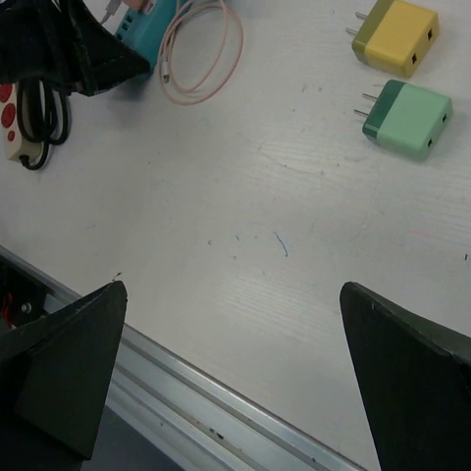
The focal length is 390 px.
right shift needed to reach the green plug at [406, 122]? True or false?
True.
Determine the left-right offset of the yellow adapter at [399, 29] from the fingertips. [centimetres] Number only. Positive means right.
11.3
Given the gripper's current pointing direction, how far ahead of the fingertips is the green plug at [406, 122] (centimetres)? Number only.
14.2
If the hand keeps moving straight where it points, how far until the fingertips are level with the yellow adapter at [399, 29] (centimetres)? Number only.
19.8
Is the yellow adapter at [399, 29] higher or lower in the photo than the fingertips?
Higher.
